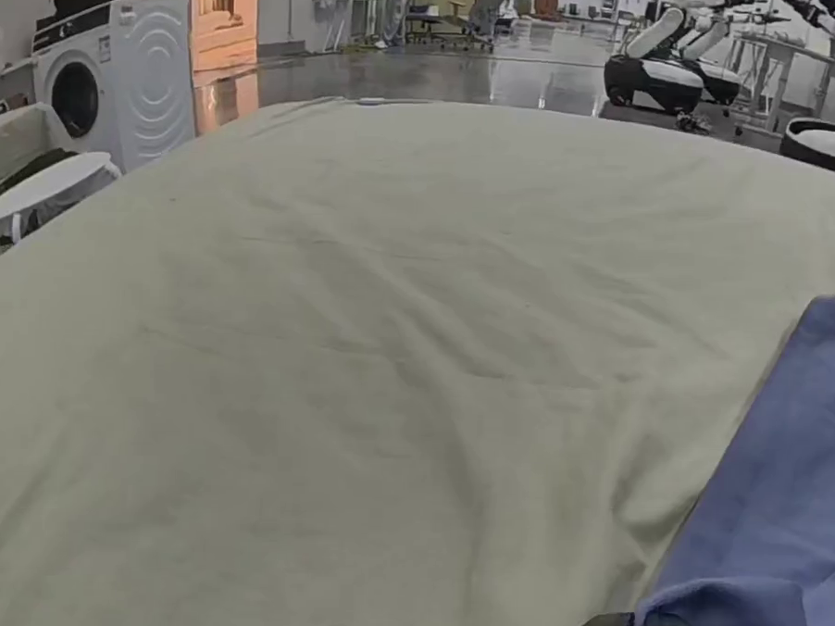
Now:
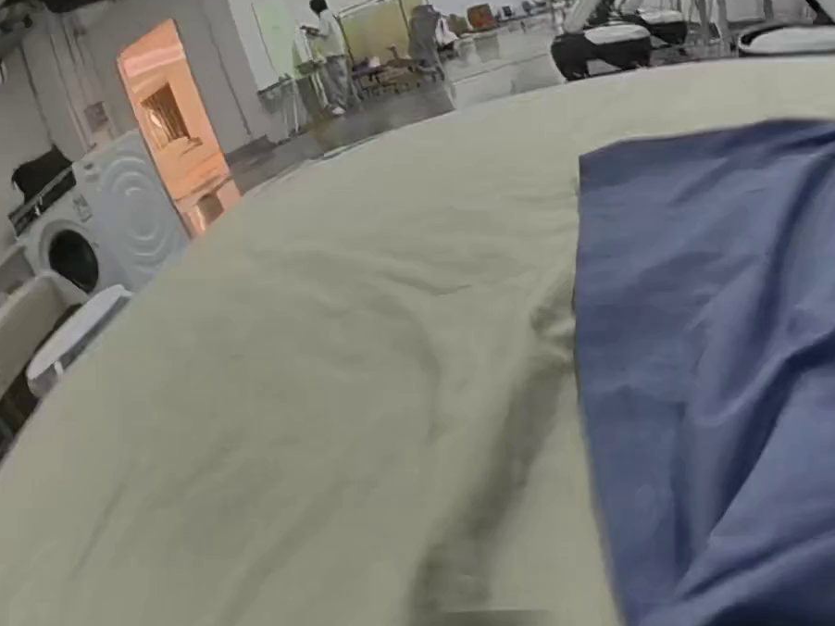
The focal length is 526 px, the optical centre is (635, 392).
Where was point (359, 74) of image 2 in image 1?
[414, 17]
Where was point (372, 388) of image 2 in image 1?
[386, 494]
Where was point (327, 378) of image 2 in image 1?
[325, 447]
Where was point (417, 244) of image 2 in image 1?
[455, 283]
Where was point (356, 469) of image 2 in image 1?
[362, 617]
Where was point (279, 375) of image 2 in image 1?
[261, 409]
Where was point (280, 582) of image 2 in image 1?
out of view
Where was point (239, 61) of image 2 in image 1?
out of view
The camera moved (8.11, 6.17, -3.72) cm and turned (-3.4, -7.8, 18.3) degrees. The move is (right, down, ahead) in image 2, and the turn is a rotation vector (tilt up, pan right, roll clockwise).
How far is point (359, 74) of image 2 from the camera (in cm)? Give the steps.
Same point in image 1: (414, 17)
Lens distortion: too large to triangulate
Depth ~ 580.2 cm
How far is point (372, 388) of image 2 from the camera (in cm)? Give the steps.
Same point in image 1: (386, 494)
Lens distortion: too large to triangulate
Depth ~ 26.5 cm
